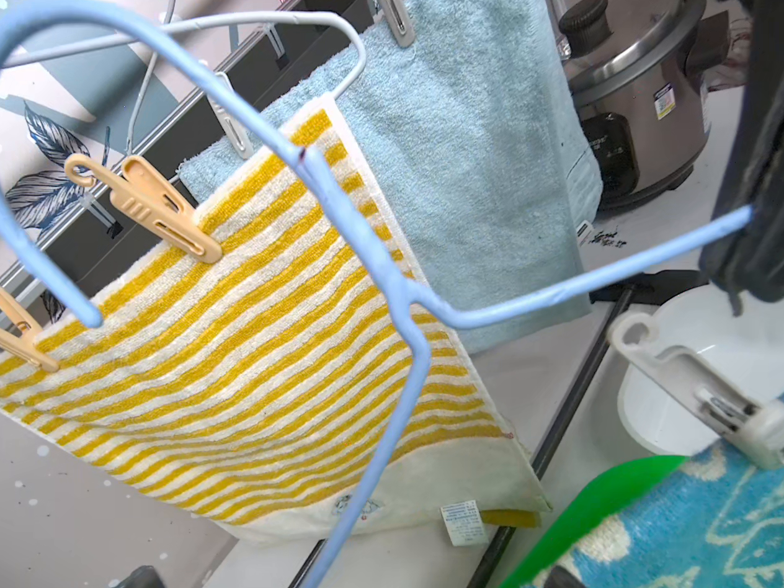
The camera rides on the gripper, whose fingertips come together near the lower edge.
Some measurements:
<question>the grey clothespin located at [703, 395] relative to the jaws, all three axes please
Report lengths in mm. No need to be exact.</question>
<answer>Right by 109 mm, then up by 17 mm, then forward by 46 mm.</answer>
